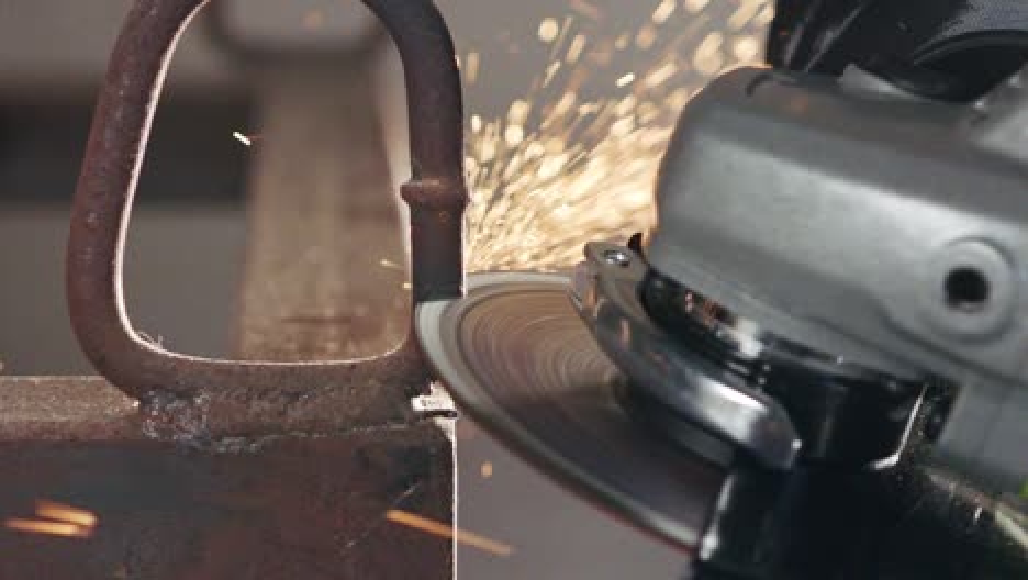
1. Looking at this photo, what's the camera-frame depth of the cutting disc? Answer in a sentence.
The camera is 61.5 centimeters from the cutting disc.
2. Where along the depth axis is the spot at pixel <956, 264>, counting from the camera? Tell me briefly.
54.5 centimeters, roughly.
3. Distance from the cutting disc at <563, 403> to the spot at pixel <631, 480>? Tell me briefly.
Straight line: 4.3 centimeters.
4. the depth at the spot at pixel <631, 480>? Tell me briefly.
Roughly 58.2 centimeters from the viewpoint.
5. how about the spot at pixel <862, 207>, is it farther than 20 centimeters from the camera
Yes.
